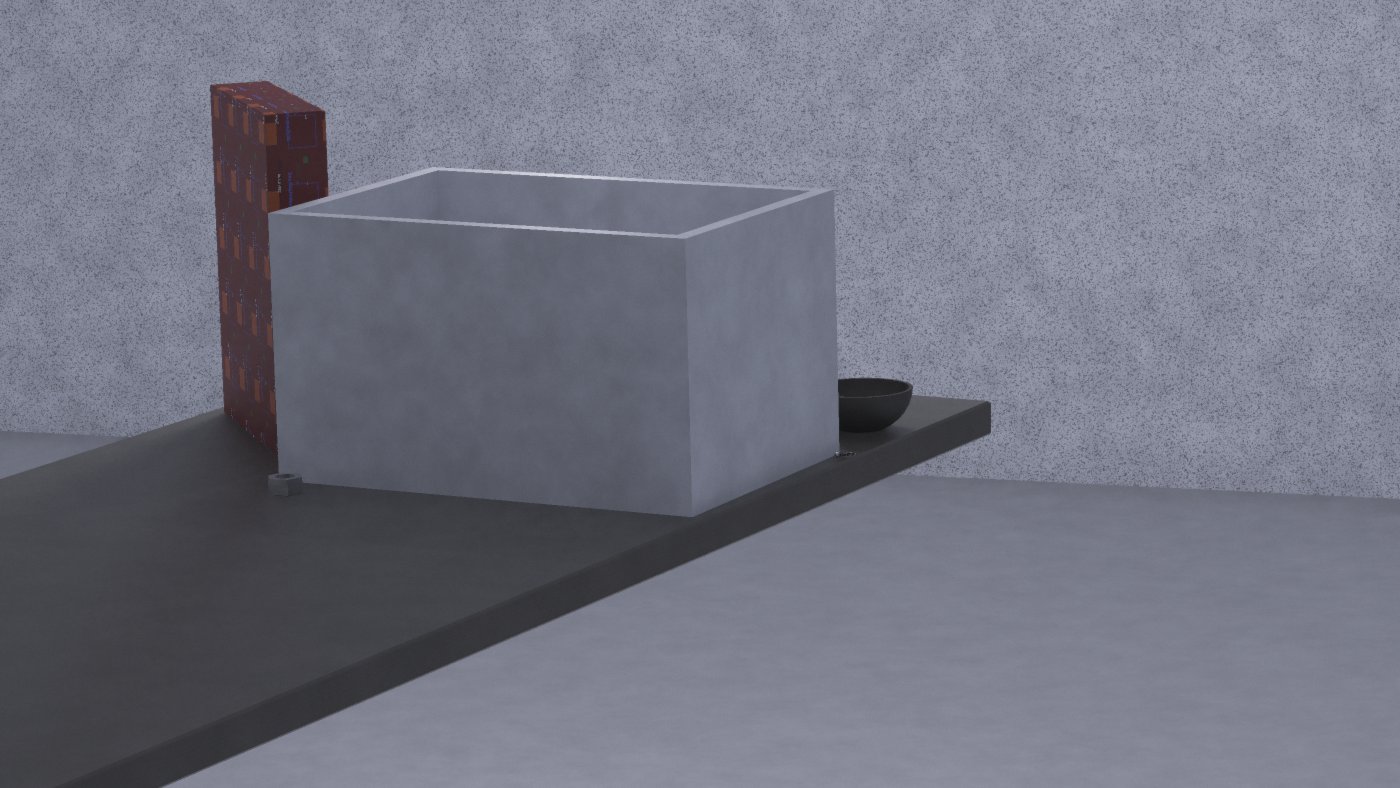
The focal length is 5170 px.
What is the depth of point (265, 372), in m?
4.317
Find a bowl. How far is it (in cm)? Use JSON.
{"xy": [871, 403], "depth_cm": 430.7}
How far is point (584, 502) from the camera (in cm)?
407.3
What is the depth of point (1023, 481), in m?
7.500
